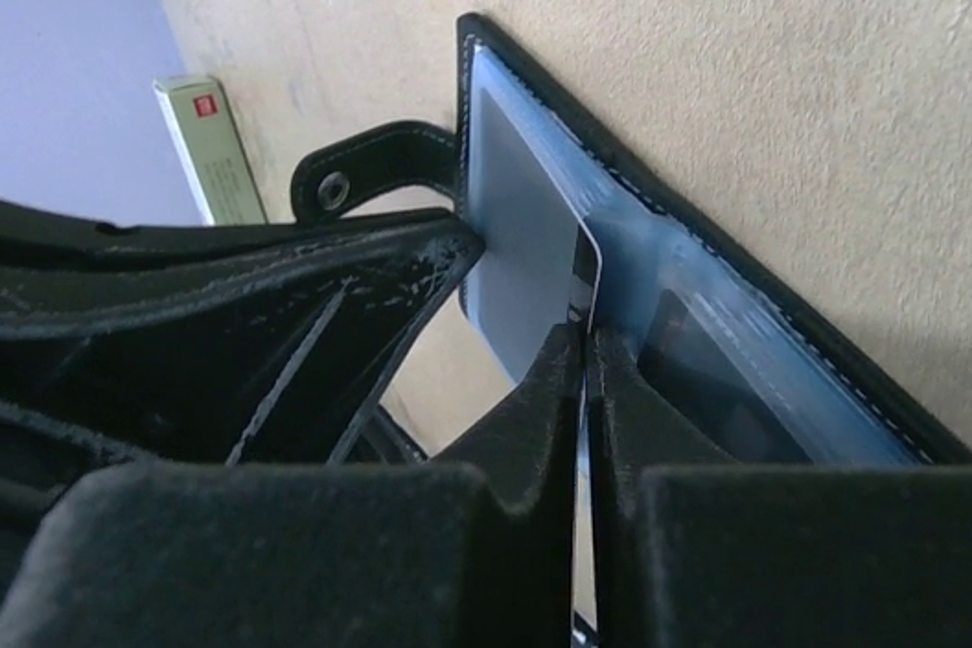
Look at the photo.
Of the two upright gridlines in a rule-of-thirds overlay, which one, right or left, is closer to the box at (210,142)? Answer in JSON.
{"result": "left"}
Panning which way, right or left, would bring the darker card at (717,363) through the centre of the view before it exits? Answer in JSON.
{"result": "right"}
